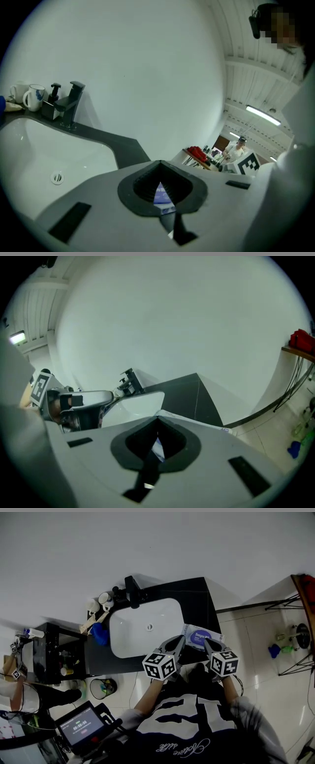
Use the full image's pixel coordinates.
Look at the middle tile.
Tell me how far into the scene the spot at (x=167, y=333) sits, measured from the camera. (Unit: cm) Roughly 37.3 centimeters.
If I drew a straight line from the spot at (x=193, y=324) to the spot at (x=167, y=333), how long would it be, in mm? Roughly 151 millimeters.
